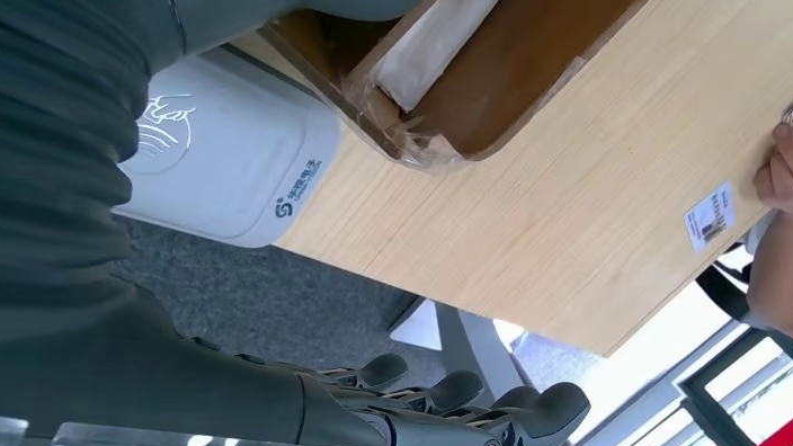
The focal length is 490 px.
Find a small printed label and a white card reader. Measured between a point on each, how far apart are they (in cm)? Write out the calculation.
Small printed label: at (713, 215), depth: about 49.6 cm
White card reader: at (222, 152), depth: about 20.9 cm
Difference in the image plane: about 36.6 cm
Depth difference = 49.6 - 20.9 = 28.7 cm
Total distance = sqrt(difference in the image plane^2 + depth difference^2) = sqrt(36.6^2 + 28.7^2) = 46.5 cm
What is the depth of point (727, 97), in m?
0.383
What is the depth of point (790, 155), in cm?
43.4
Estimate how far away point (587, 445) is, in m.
3.444
